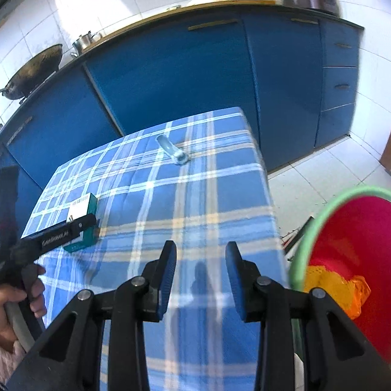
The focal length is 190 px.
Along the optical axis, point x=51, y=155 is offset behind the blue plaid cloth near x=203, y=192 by 0.234m.
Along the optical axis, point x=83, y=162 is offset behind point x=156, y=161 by 0.092m.
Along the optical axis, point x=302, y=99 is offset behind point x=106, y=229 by 0.383m.
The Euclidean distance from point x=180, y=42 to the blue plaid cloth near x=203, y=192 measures 0.441m.
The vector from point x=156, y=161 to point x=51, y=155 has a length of 0.448m.
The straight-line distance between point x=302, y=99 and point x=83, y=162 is 0.824m.
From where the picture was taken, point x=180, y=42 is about 0.370m away.
